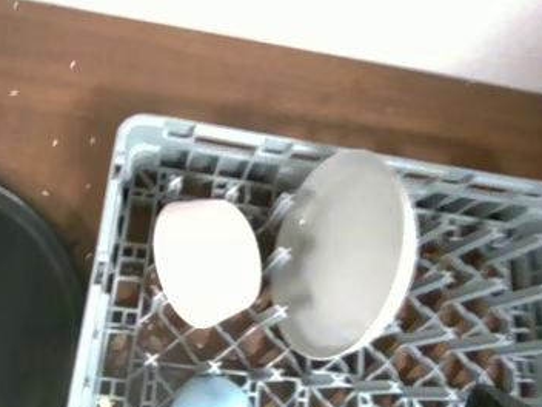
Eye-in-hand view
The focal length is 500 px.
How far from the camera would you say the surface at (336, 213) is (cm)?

48.5

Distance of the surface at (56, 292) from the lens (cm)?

47.3

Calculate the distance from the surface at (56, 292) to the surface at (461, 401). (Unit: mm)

425

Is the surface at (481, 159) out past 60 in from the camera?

No

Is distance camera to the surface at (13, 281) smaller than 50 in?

Yes

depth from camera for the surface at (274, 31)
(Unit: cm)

64.4

